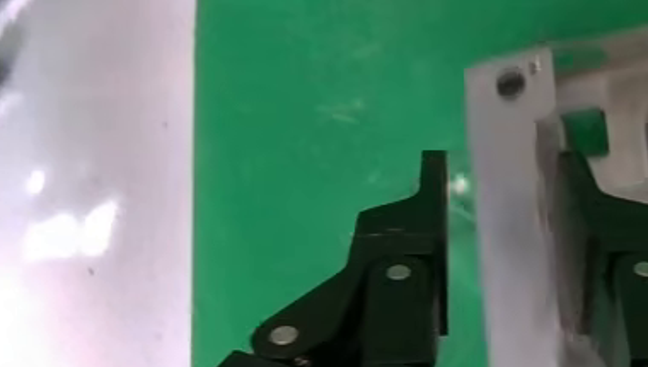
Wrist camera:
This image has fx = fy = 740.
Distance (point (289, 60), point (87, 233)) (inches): 11.2
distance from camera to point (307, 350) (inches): 4.3
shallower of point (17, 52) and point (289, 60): point (289, 60)
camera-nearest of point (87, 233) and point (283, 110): point (283, 110)
